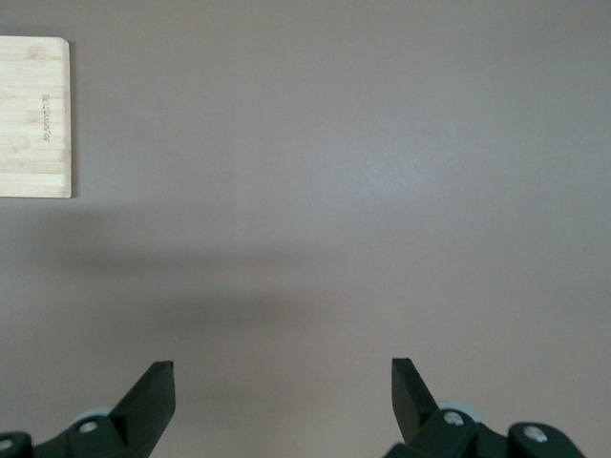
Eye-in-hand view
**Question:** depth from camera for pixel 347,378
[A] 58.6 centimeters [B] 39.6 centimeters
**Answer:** A

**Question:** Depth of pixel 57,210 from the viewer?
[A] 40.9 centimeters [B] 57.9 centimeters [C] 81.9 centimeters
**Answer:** B

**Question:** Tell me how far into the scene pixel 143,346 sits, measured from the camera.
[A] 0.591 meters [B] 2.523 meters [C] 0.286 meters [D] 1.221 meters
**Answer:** A

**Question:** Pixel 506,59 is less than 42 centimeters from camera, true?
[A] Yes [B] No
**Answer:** B

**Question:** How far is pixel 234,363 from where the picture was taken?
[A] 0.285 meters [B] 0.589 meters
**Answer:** B

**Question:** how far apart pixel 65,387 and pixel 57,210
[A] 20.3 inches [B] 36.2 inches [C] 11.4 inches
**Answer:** C

